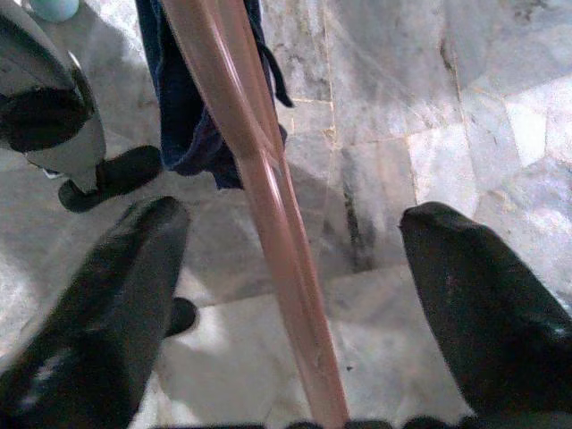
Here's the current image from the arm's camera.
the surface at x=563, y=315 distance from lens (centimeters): 5.8
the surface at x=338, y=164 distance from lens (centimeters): 76.9
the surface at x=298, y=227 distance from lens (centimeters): 16.1
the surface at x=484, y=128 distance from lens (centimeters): 84.8
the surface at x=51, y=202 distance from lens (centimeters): 65.8
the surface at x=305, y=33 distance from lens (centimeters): 80.7
